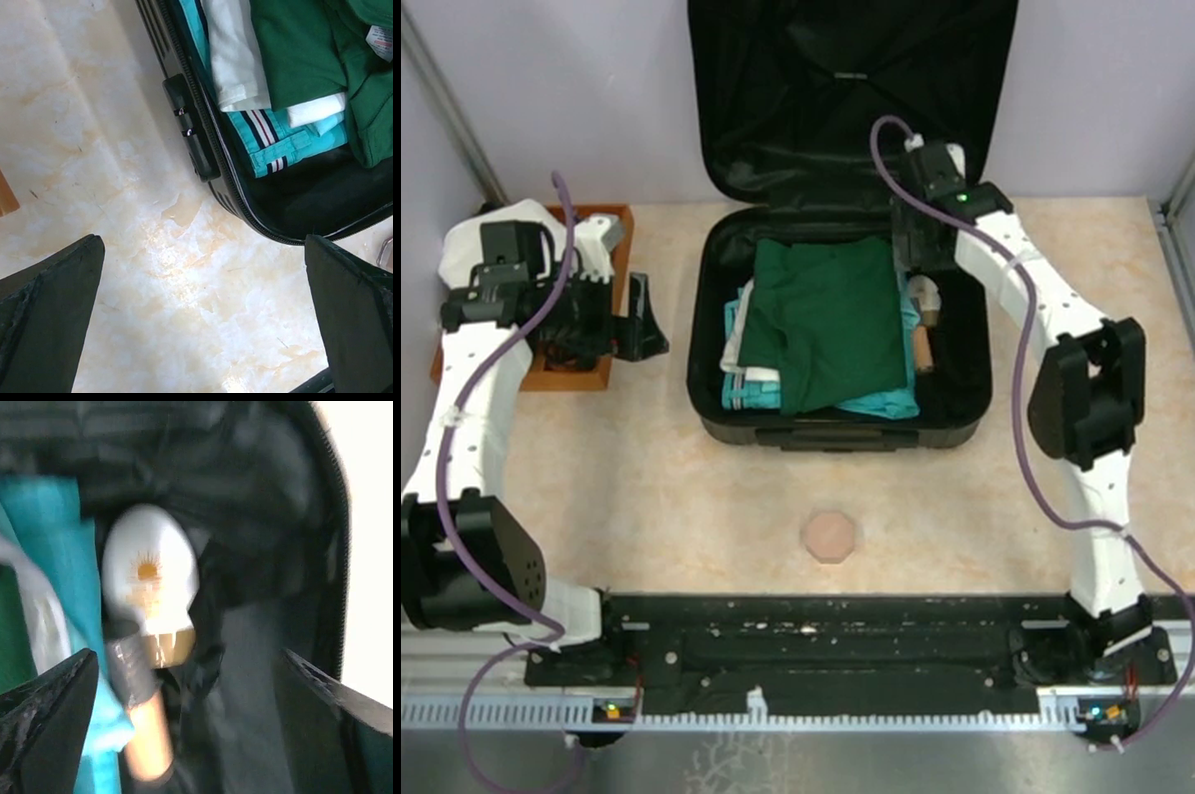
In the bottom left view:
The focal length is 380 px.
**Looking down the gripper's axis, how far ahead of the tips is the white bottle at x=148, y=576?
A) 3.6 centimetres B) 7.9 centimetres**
B

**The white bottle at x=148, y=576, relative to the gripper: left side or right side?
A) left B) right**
A

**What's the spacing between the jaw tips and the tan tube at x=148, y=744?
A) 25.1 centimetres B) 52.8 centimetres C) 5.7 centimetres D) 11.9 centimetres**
D

